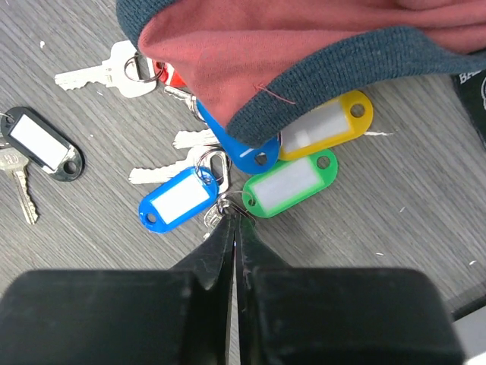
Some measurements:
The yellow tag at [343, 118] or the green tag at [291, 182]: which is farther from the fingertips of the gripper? The yellow tag
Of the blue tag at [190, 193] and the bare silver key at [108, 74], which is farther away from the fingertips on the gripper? The bare silver key
